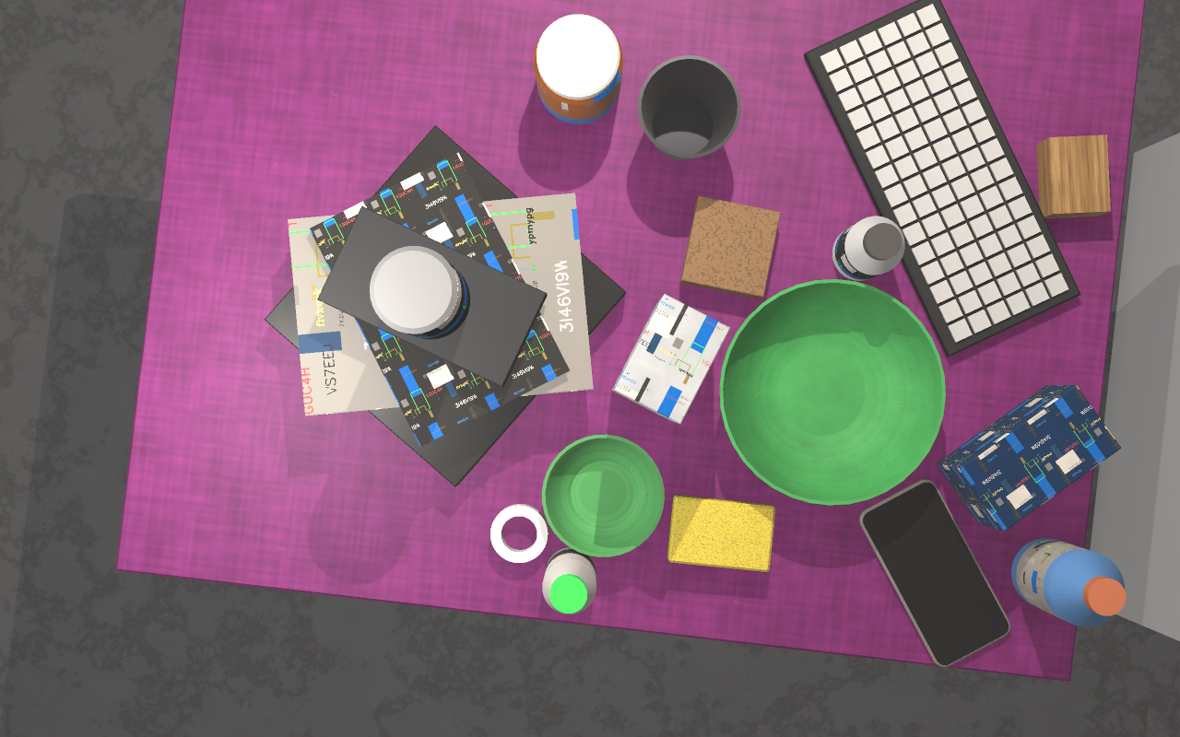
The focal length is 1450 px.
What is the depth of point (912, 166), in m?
1.290
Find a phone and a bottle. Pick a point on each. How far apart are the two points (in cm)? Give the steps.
Phone: at (935, 573), depth: about 129.3 cm
Bottle: at (868, 249), depth: about 119.7 cm
Offset in the image plane: about 29.2 cm
Depth offset = 129.3 - 119.7 = 9.6 cm
Total distance = sqrt(offset in the image plane^2 + depth offset^2) = sqrt(29.2^2 + 9.6^2) = 30.7 cm
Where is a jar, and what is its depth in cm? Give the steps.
Position in the image: (578, 68)
Edges: (535, 69), (621, 69)
Size in the image = 621 - 535 = 86 px
Real size: about 7.2 cm
Distance from the camera = focal length * real size / size in the image = 1450 * 7.2 / 86 = 121.4 cm
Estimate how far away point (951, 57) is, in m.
1.292
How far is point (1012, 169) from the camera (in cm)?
129.3
